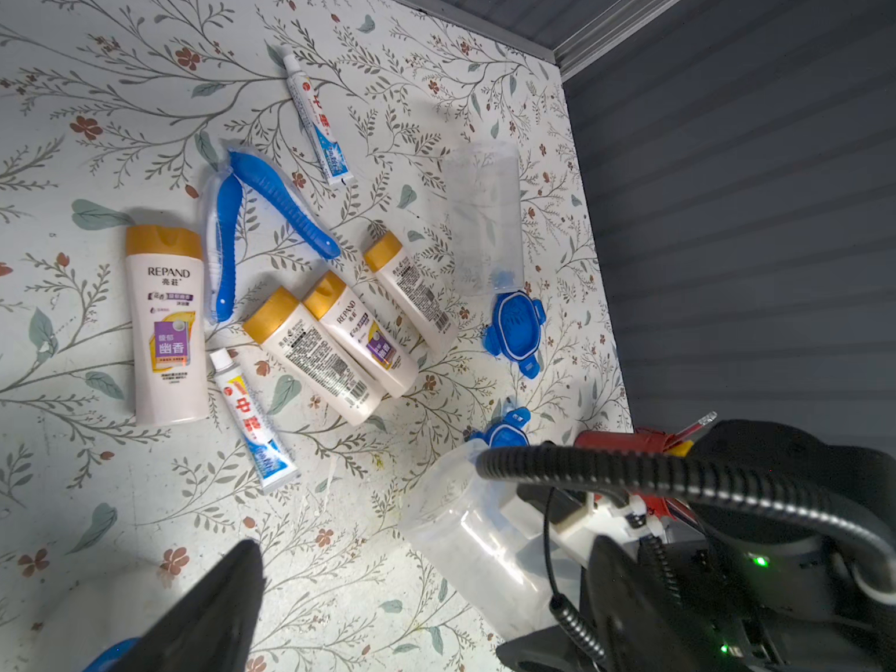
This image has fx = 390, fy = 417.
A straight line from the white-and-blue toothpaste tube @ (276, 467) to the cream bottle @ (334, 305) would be five inches long.
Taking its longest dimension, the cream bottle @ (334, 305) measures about five inches.
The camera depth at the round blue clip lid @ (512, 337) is nineteen inches.
